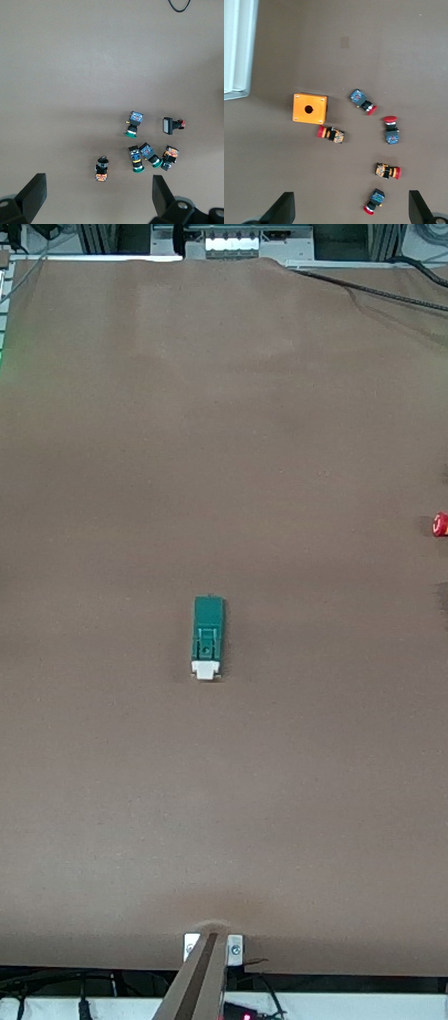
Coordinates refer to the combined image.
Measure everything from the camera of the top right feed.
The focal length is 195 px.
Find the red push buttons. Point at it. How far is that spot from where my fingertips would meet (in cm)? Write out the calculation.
Where the fingertips would meet: at (353, 195), depth ≈ 16.4 cm
Red push buttons: at (387, 170), depth ≈ 58.6 cm
Forward = object depth - fingertip depth = 58.6 - 16.4 = 42.2 cm
Right of the fingertips ≈ 7.9 cm
Down from the fingertips ≈ 8.5 cm
Total distance = sqrt(forward^2 + right^2 + down^2) = sqrt(42.2^2 + 7.9^2 + 8.5^2) = 43.8 cm
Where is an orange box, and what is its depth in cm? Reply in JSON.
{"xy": [309, 108], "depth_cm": 50.4}
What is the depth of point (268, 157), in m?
0.58
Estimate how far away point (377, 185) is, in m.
0.62
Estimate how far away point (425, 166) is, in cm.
61.4
